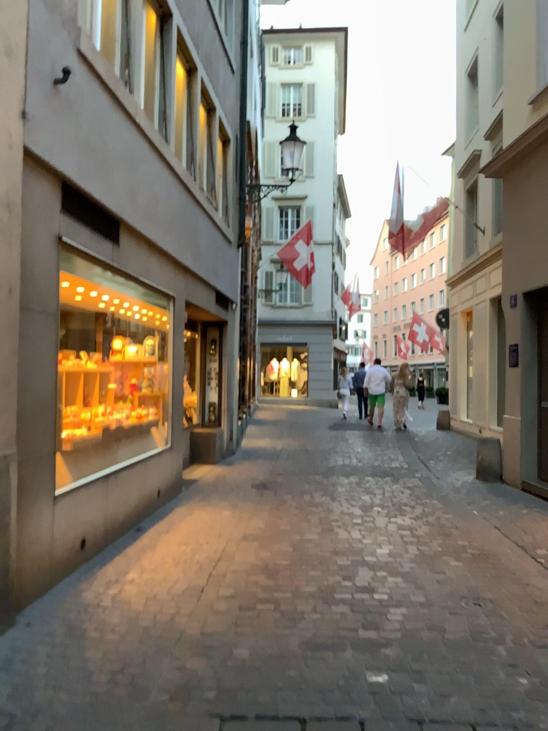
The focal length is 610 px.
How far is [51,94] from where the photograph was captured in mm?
3588

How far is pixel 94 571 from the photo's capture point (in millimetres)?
4004

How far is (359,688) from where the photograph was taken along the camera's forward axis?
2648 mm

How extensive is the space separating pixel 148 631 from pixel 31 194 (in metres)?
2.41

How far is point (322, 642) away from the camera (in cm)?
310

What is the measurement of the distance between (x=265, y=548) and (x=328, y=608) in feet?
4.02

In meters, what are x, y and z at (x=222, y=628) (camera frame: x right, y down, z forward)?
(-0.27, 1.45, 3.27)

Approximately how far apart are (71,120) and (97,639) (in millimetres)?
3063

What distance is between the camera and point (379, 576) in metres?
4.08

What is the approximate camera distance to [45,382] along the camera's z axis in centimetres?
336

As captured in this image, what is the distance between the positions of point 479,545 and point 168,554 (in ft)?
7.93

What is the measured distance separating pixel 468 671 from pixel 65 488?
258 centimetres

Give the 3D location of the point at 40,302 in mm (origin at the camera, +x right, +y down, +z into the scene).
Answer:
(-1271, -299, 3334)

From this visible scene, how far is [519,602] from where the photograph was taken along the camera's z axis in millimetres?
3688

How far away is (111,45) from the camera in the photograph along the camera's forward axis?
4.53 m

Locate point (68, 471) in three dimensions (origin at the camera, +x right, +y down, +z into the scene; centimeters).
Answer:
(-140, 78, 417)

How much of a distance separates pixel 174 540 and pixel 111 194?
107 inches

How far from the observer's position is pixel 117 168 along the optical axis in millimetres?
4699
